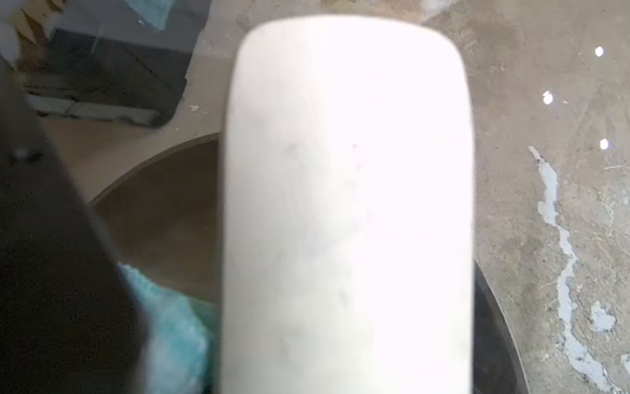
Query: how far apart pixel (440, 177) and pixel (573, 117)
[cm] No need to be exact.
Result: Roughly 31 cm.
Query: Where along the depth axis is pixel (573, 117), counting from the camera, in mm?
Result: Roughly 331 mm.
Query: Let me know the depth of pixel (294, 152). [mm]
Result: Roughly 74 mm.
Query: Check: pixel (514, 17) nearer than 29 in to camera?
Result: Yes.
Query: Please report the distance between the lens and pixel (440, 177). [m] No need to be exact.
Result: Roughly 0.08 m.
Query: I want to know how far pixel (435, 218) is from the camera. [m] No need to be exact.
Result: Roughly 0.08 m.
